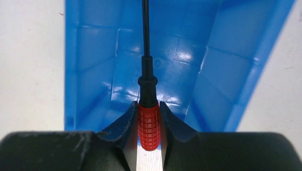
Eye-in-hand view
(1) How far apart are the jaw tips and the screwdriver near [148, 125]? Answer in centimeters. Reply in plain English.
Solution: The distance from the fingertips to the screwdriver near [148, 125] is 2.1 cm.
